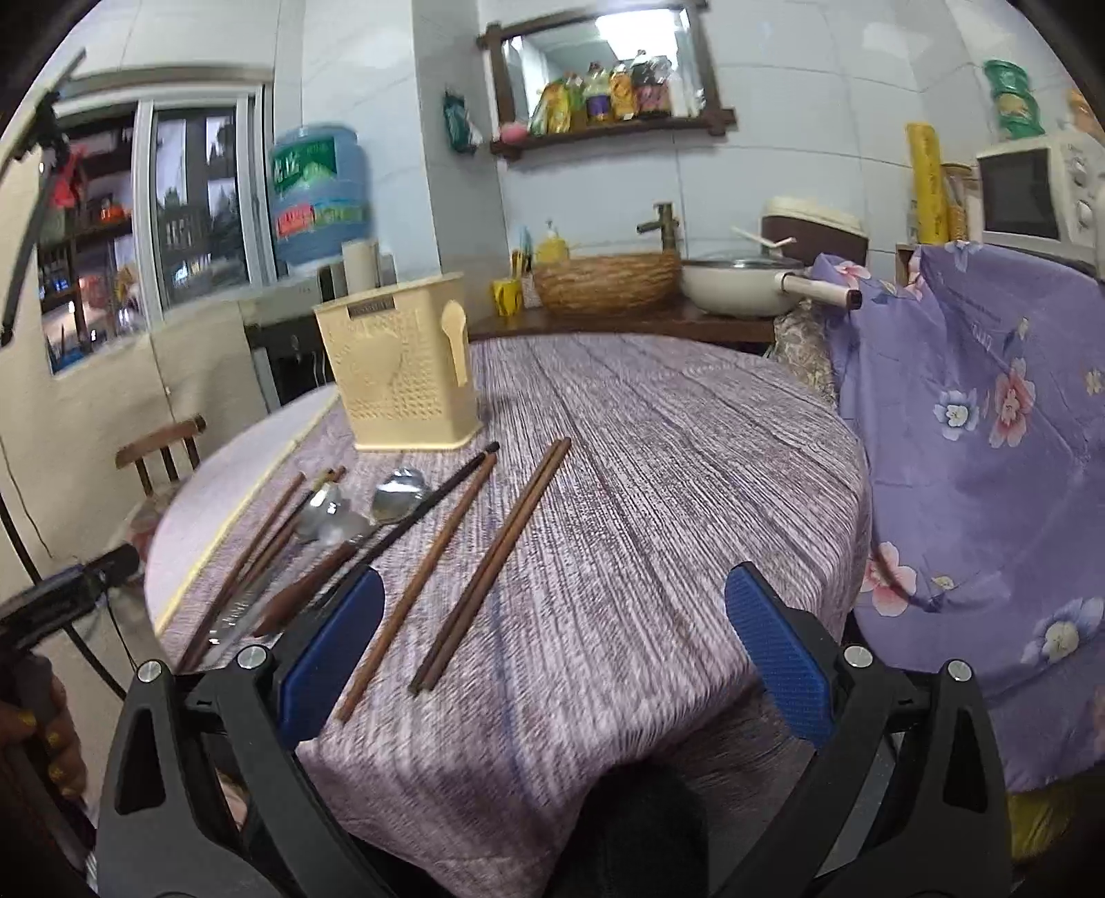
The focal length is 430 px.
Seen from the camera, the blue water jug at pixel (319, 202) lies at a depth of 822 millimeters.
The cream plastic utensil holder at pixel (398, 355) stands 146 millimeters high.
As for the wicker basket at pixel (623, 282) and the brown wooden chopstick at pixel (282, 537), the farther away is the wicker basket.
